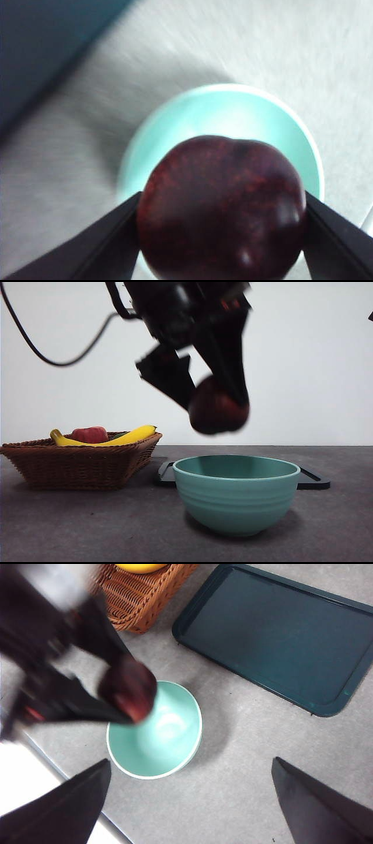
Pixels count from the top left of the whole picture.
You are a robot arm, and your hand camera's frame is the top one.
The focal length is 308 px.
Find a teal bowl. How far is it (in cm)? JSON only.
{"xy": [224, 107], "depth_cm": 22.2}
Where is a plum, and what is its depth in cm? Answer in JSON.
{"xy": [222, 211], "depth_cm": 9.1}
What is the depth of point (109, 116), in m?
0.220
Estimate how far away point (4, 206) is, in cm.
20.0
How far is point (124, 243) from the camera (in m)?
0.098
